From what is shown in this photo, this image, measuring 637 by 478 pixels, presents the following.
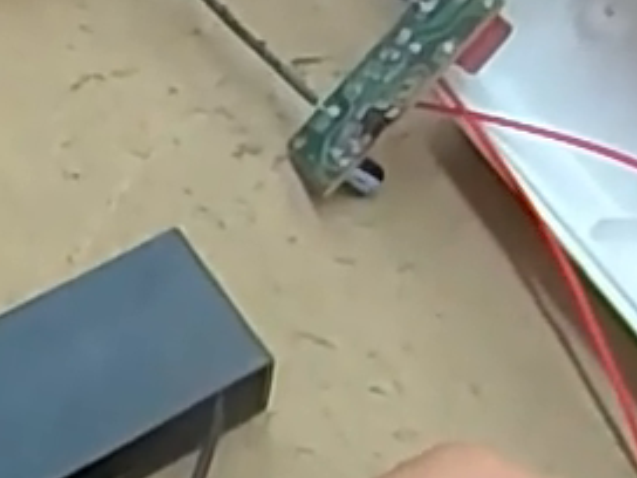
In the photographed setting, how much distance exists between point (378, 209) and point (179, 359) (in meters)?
0.056

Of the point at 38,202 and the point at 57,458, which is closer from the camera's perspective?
the point at 57,458

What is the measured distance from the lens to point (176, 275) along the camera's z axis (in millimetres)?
209

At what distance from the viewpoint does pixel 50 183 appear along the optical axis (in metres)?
0.237

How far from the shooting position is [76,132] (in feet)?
0.802

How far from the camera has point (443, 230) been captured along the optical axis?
9.45 inches

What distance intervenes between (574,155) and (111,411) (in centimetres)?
9.0

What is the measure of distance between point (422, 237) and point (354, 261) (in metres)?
0.013

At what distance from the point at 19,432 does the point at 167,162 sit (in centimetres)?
6.9

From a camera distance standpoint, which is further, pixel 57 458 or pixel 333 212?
pixel 333 212

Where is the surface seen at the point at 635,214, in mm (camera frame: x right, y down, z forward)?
(52, -4, 229)

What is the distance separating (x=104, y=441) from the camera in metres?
0.193

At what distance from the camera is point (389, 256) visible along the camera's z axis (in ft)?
0.775

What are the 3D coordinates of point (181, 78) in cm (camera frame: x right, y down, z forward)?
(-2.6, -3.1, 25.5)

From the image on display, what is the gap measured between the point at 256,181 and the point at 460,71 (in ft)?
0.134

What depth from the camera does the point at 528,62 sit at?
0.250 m

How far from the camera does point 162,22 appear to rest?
26.3 centimetres

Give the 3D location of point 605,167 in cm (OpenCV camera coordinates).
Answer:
(4.7, -1.2, 23.0)

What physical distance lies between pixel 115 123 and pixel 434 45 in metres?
0.061

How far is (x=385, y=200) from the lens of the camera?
0.242 m

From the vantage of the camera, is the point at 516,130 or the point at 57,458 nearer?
the point at 57,458
